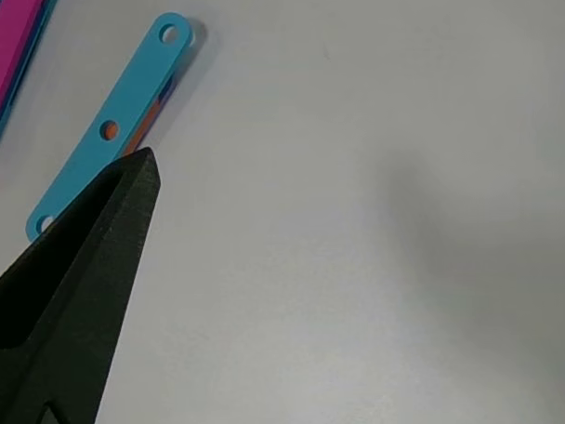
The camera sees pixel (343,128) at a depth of 249 mm.
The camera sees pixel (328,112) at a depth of 252 mm.
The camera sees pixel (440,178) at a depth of 232 mm.
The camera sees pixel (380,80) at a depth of 246 mm.
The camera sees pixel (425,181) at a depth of 234 mm.
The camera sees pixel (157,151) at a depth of 275 mm.
